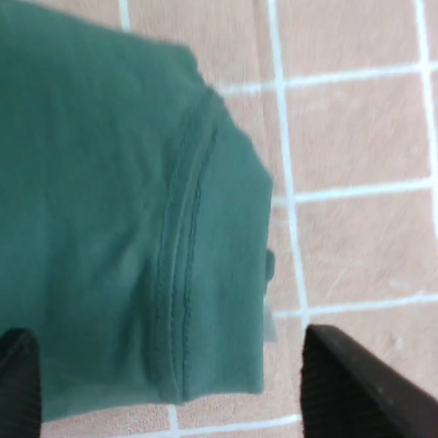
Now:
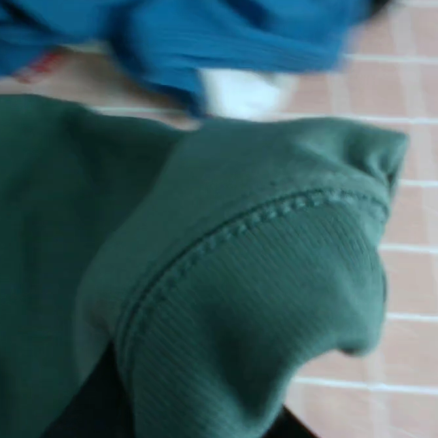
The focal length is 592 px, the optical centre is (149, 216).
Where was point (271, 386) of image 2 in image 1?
on the gripper
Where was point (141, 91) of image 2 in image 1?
out of view
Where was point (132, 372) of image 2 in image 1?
on the gripper
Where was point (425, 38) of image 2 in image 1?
out of view
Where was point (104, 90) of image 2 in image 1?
out of view
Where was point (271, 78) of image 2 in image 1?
out of view
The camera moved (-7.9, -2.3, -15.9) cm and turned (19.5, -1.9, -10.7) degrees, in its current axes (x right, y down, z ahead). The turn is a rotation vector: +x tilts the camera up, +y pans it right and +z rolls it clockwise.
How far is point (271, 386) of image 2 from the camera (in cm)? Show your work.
Same point in image 1: it moves with the camera, so can't triangulate
Depth by eye ≈ 8.1 cm
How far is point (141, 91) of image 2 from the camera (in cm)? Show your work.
Same point in image 1: out of view, so can't triangulate
Depth by eye ≈ 37.8 cm
